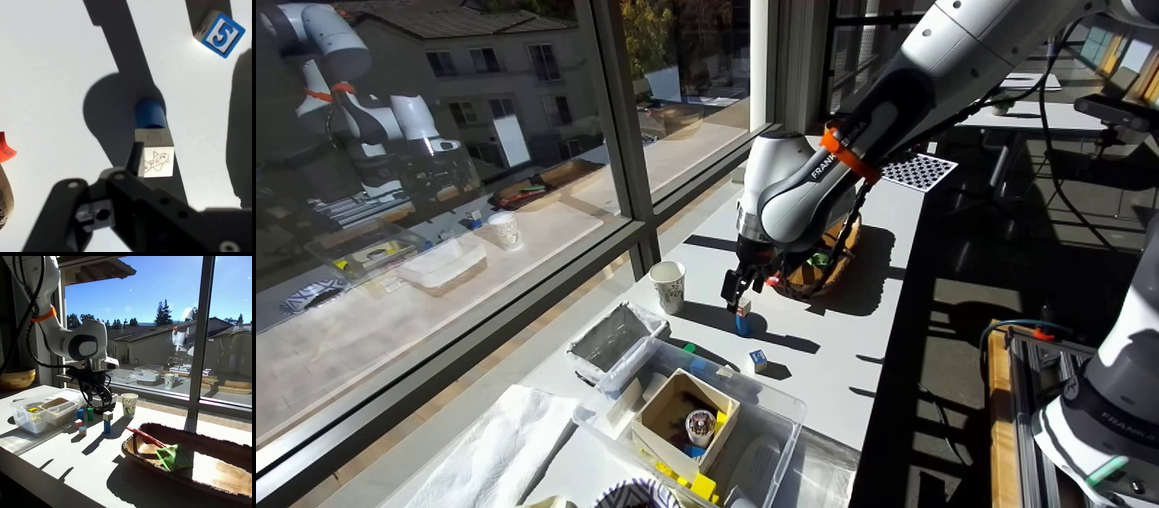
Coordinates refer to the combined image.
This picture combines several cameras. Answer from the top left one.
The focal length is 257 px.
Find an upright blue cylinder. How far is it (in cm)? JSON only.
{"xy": [150, 114], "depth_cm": 24.0}
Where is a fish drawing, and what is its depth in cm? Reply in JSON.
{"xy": [159, 160], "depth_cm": 20.3}
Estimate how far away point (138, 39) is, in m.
0.24
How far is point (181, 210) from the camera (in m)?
0.09
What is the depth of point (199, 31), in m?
0.24
